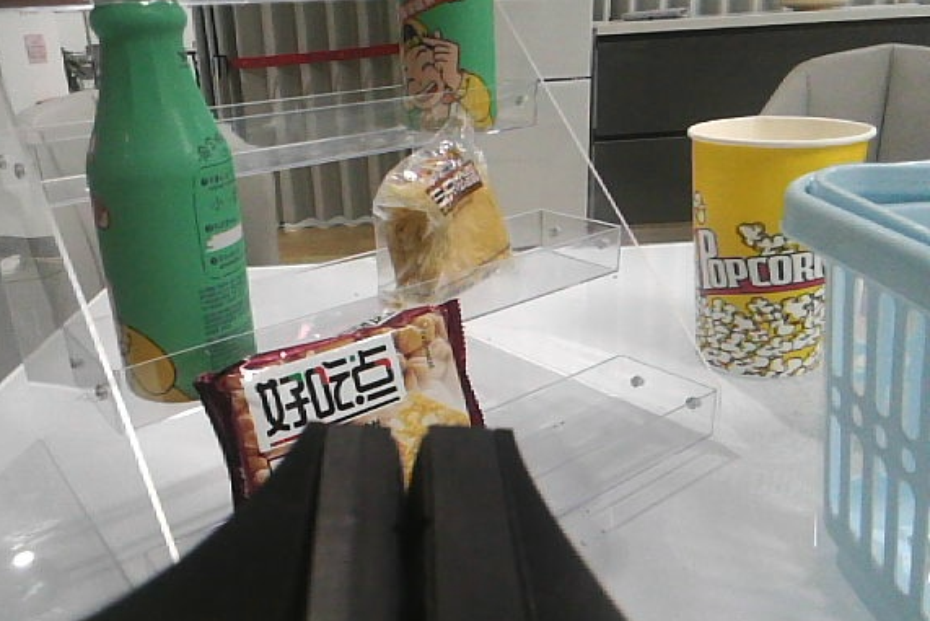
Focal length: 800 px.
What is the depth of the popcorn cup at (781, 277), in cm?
59.6
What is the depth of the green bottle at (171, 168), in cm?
34.6
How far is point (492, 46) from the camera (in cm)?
53.5
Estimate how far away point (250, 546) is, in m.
0.083
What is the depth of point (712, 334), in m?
0.604
